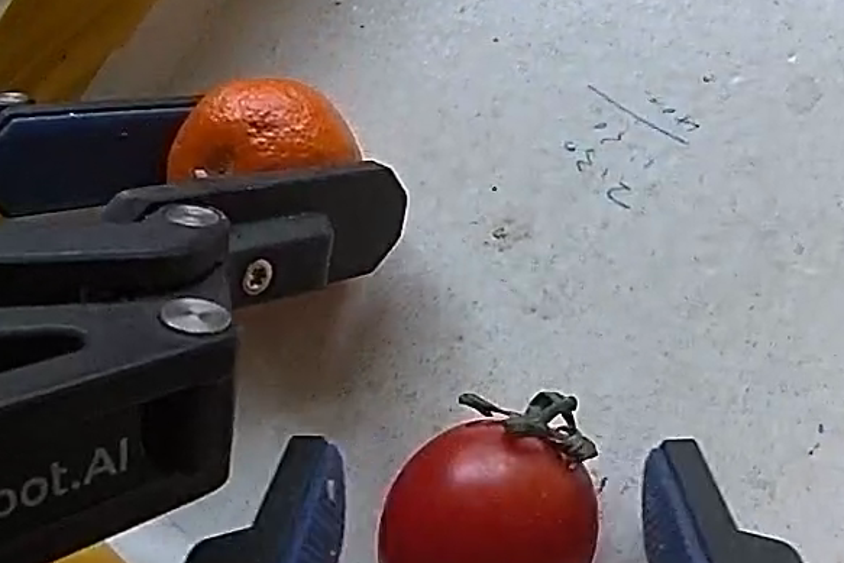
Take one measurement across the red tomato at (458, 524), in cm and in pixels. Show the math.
Physical span ≈ 2.9 cm
Edge pixels: (379, 526), (596, 522)
Span in the image = sqrt((596 - 379)^2 + (526 - 522)^2) = 217 px
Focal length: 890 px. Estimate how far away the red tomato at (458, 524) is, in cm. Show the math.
Distance = focal length * physical span / span in the image = 890 * 2.9 / 217 = 11.9 cm
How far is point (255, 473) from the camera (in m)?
0.149
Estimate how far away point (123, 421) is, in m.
0.069
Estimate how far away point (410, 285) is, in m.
0.156
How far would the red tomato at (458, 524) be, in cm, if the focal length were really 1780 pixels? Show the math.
Distance = focal length * physical span / span in the image = 1780 * 2.9 / 217 = 23.8 cm
